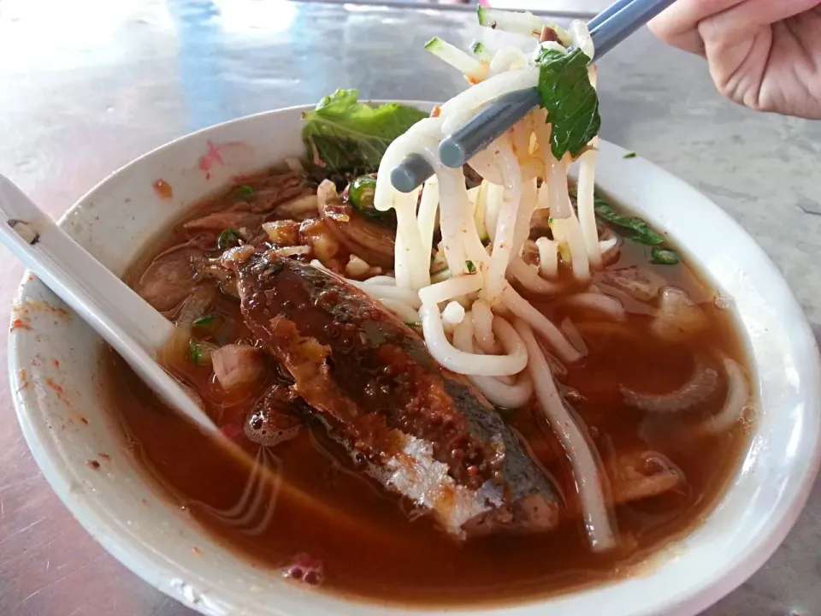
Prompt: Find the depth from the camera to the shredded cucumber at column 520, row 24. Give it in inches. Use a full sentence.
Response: The z-distance from the camera to the shredded cucumber at column 520, row 24 is 7.8 in.

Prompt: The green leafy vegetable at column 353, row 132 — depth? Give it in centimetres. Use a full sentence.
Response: The estimated depth of the green leafy vegetable at column 353, row 132 from the camera is 25.8 cm.

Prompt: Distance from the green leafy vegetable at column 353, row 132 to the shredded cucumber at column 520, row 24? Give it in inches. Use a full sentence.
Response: A string stretched from the shredded cucumber at column 520, row 24 to the green leafy vegetable at column 353, row 132 would measure 2.9 in.

